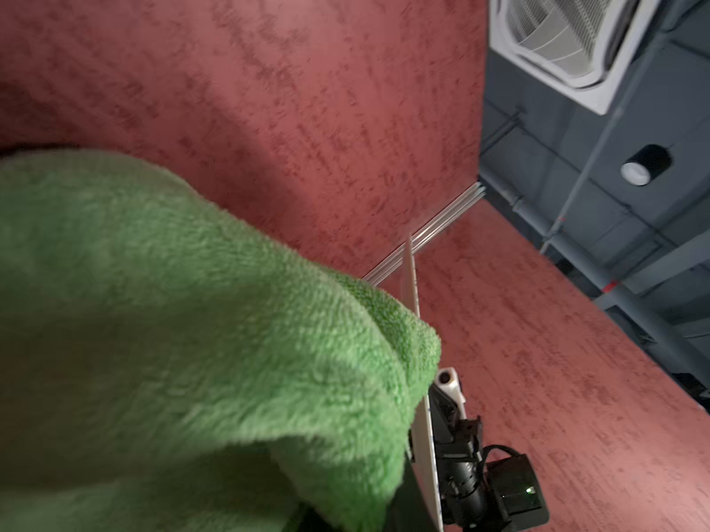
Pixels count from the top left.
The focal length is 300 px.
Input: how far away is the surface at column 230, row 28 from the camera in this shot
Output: 12.1 inches
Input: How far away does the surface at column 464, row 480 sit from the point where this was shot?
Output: 15.0 inches
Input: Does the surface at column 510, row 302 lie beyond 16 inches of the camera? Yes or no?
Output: yes
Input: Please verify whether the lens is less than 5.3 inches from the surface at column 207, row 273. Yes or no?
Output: yes
